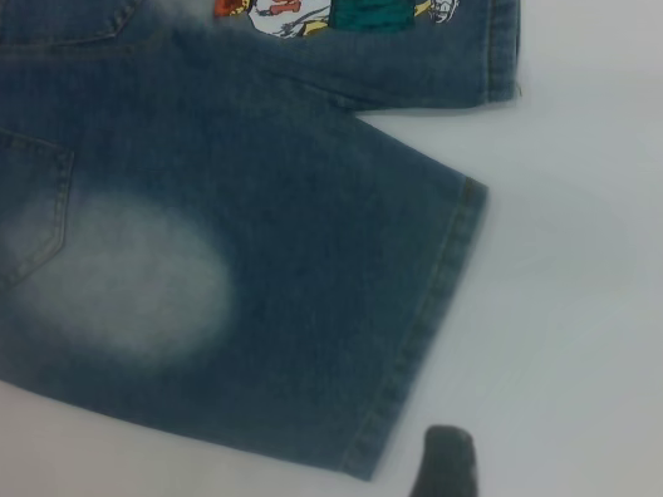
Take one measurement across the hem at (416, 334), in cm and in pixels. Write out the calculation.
Actual size: about 18.2 cm
Opposite edges: (353, 476), (483, 184)
Size in pixels = sqrt((483 - 353)^2 + (476 - 184)^2) = 320 px
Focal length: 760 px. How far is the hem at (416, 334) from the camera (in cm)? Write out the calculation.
Distance = focal length * actual size / size in pixels = 760 * 18.2 / 320 = 43.2 cm
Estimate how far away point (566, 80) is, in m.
0.468
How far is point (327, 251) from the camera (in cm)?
45.2
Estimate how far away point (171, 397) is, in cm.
44.2
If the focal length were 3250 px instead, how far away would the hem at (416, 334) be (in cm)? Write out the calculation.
Distance = focal length * actual size / size in pixels = 3250 * 18.2 / 320 = 184.8 cm
